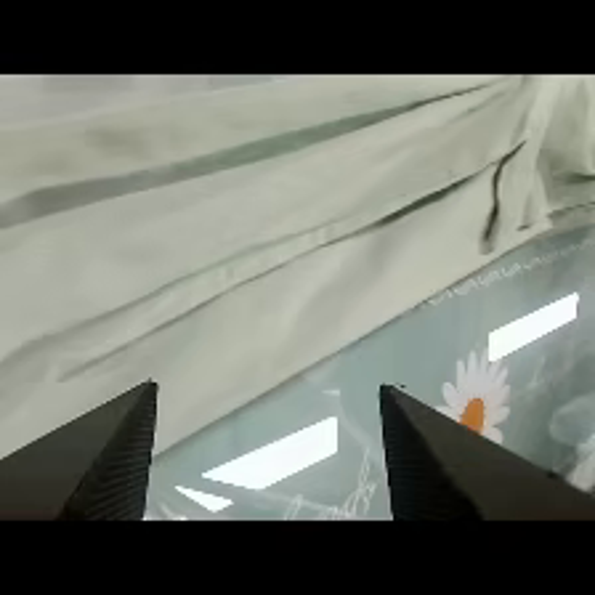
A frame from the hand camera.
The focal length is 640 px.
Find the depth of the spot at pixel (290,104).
Roughly 32.3 centimeters.
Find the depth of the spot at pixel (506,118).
Roughly 46.4 centimeters.
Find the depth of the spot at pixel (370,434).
Roughly 41.2 centimeters.
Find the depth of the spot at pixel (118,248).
Roughly 27.0 centimeters.
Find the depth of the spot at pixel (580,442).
Roughly 66.3 centimeters.
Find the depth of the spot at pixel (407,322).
Roughly 42.2 centimeters.
